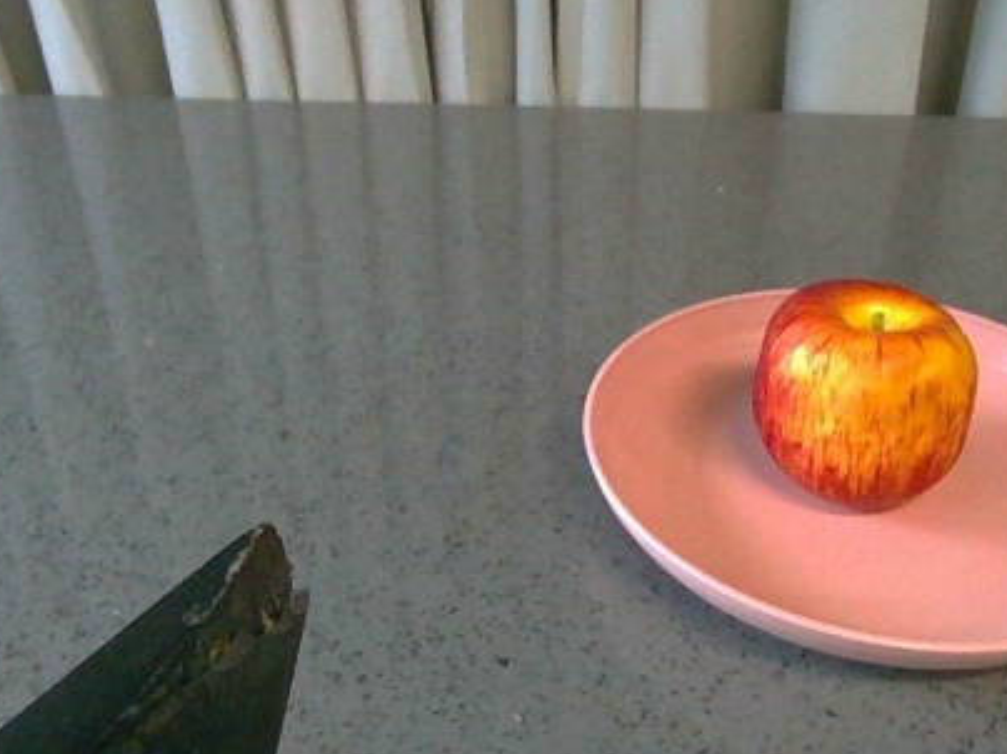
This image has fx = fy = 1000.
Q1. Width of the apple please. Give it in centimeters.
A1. Something like 6.8 centimetres.

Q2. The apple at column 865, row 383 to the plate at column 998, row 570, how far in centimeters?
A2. About 7.4 centimetres apart.

